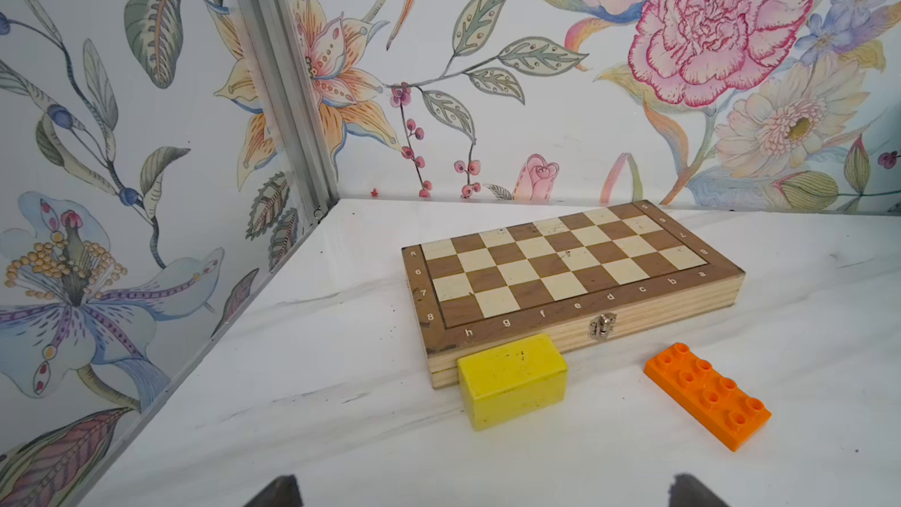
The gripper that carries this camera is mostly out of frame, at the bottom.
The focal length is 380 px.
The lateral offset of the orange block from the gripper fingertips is 135 mm right.
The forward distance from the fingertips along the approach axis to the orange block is 109 mm.
